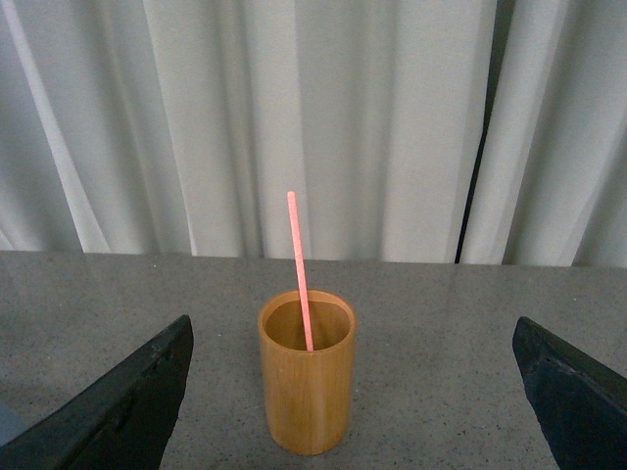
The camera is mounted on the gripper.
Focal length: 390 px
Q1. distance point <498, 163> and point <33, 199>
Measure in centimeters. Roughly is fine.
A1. 75

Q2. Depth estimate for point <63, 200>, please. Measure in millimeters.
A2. 654

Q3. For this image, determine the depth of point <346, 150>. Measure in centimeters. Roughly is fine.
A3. 57

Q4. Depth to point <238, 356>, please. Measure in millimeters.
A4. 463

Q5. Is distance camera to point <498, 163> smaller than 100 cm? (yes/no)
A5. Yes

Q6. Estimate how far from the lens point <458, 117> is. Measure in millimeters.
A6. 514

